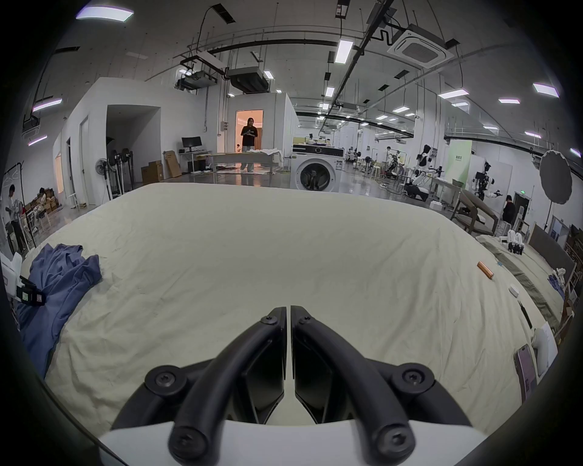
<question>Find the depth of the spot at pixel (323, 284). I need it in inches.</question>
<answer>11 inches</answer>
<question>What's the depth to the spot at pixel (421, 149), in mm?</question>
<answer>4938 millimetres</answer>
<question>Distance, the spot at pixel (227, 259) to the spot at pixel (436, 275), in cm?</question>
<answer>47 centimetres</answer>
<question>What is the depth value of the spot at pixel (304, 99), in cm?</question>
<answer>681 centimetres</answer>
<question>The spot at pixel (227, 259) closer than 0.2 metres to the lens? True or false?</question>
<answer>False</answer>
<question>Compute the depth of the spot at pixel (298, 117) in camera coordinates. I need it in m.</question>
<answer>6.81 metres</answer>
